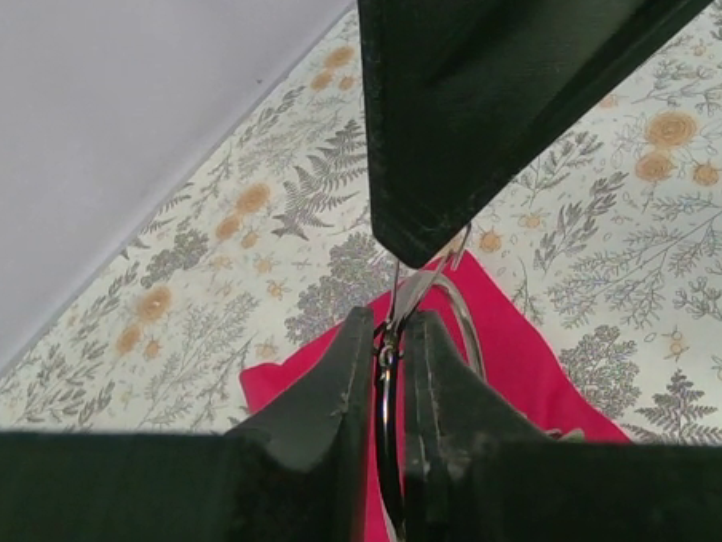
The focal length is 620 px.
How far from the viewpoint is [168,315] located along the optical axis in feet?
2.04

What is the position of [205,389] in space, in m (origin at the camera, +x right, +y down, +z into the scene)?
(-0.134, 0.102, 0.552)

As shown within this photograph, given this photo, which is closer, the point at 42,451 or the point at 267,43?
the point at 42,451

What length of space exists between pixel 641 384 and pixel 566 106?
1.133 ft

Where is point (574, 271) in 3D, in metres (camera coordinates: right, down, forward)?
(0.161, 0.000, 0.459)

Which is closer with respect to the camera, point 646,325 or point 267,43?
point 646,325

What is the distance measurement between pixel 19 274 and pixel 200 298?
22.1cm

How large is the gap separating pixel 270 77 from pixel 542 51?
737mm

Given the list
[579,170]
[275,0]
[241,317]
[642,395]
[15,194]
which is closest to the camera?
[642,395]

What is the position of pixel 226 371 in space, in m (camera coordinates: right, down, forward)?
(-0.116, 0.087, 0.553)

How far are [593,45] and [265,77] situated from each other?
29.21 inches

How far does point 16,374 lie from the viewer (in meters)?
0.67

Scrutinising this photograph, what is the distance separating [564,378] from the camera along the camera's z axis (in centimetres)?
40.7

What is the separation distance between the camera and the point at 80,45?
63.3cm

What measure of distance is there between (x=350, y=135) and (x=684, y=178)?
0.33 m

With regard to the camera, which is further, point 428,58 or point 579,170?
point 579,170

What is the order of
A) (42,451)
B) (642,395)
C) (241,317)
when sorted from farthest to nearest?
(241,317)
(642,395)
(42,451)

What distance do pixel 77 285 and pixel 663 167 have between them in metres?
0.62

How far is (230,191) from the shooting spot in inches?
27.12

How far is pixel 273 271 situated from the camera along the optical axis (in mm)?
595

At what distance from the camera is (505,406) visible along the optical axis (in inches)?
3.44

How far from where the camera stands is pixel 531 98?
0.334 ft

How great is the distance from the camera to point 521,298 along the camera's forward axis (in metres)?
0.47
